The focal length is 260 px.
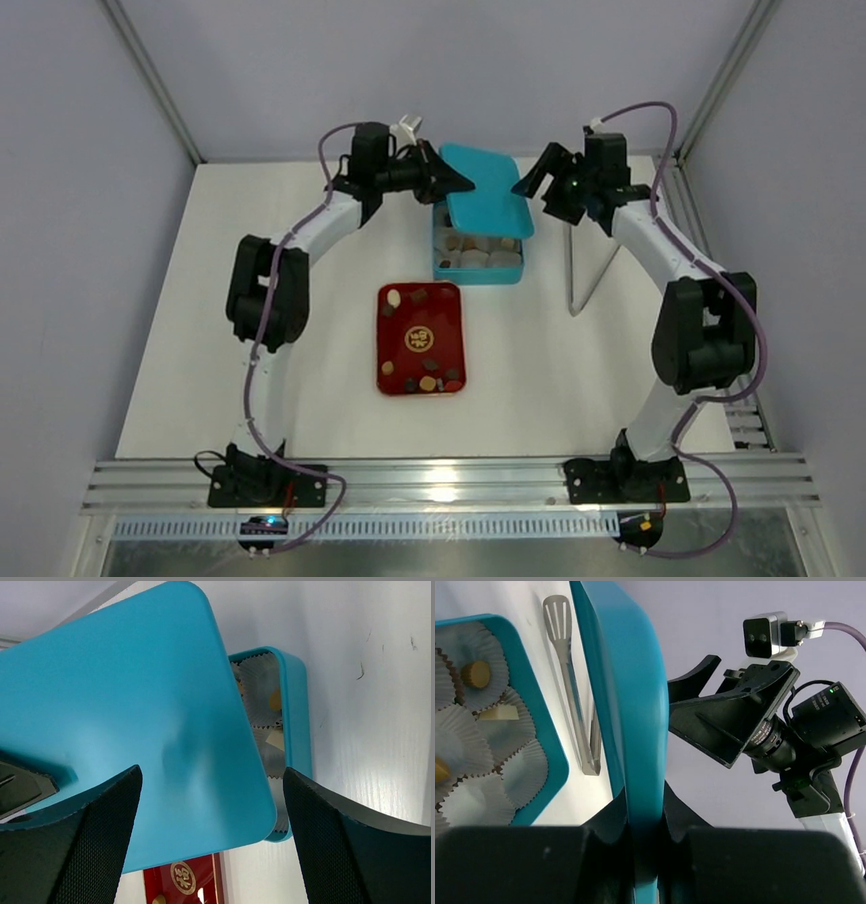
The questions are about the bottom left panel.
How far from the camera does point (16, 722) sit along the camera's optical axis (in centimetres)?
18.5

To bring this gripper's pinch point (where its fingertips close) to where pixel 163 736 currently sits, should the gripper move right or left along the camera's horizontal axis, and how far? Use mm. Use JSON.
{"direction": "left", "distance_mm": 32}

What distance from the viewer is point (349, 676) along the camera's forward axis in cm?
24.7

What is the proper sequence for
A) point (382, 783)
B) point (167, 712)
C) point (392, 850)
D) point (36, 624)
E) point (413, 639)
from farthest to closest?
point (36, 624) > point (382, 783) > point (413, 639) > point (167, 712) > point (392, 850)

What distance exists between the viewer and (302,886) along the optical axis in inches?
11.70

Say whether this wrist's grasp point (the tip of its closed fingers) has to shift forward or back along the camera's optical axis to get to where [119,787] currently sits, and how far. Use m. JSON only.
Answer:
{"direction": "back", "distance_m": 0.034}

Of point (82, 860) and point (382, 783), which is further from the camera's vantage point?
point (382, 783)

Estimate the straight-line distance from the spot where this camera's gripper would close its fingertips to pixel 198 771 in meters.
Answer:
0.03

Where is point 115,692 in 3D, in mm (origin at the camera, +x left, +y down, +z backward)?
(67, -32, -173)

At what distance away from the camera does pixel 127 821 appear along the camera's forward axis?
4.97 inches

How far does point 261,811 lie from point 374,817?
0.328 feet

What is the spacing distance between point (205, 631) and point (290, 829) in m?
0.18

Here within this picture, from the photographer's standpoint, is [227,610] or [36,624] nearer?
[227,610]

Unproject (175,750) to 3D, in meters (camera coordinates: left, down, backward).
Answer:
(0.027, 0.005, -0.175)

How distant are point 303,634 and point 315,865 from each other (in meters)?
0.23

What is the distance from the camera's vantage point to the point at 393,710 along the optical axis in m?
0.23

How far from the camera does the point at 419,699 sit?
216 mm

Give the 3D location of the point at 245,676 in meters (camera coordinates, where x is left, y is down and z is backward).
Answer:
(-0.032, -0.072, -0.286)

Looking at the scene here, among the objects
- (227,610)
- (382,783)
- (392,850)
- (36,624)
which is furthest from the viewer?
(36,624)

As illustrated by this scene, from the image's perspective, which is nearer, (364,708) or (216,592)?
(364,708)

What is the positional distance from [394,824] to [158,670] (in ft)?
0.48

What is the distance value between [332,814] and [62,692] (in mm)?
179

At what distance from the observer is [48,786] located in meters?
0.18

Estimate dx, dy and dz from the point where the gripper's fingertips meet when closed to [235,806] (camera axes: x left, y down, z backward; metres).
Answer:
(-0.015, 0.025, -0.028)

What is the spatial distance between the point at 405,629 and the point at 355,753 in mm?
113

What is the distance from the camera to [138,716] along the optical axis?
17.4 centimetres

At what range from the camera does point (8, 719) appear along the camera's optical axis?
186mm
